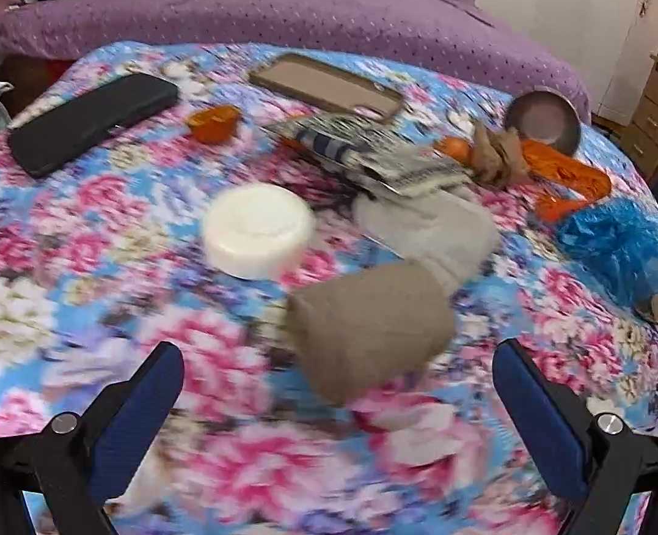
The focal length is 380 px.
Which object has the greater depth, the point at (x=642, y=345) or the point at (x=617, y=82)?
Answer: the point at (x=617, y=82)
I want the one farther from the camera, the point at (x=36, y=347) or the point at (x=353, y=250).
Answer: the point at (x=353, y=250)
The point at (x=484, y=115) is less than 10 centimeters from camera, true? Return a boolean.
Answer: false
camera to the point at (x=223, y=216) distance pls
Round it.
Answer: about 19 centimeters
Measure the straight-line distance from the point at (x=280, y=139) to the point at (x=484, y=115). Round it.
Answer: about 23 centimeters
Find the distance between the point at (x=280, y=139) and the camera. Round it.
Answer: about 27 centimeters
